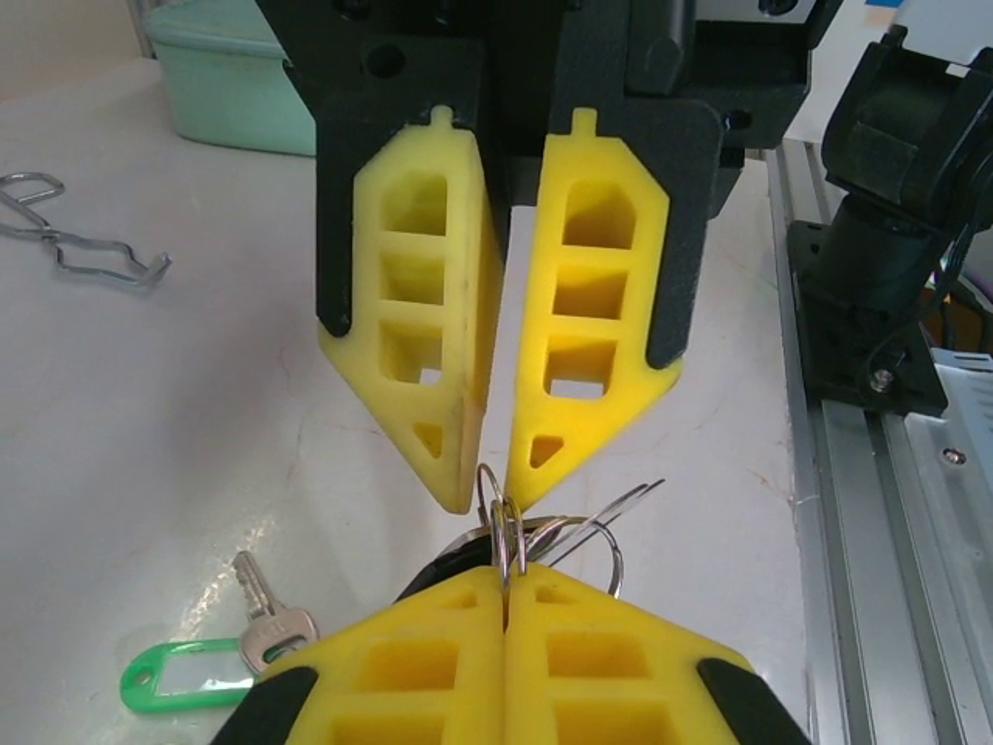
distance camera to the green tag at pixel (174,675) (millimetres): 201
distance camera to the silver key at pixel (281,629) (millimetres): 216
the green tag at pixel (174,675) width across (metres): 0.022
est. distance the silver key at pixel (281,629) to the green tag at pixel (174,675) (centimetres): 3.5
